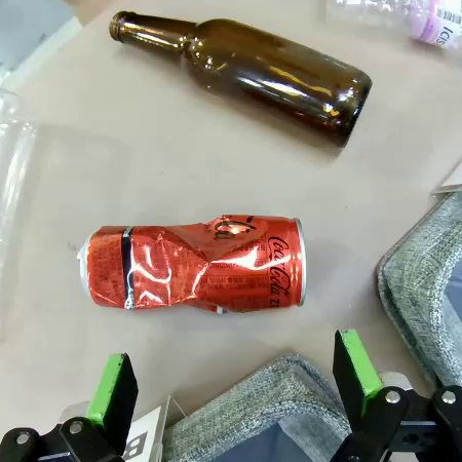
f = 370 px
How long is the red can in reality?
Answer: roughly 12.7 centimetres
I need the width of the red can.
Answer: roughly 4.6 centimetres
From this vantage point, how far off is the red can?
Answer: roughly 19.2 centimetres
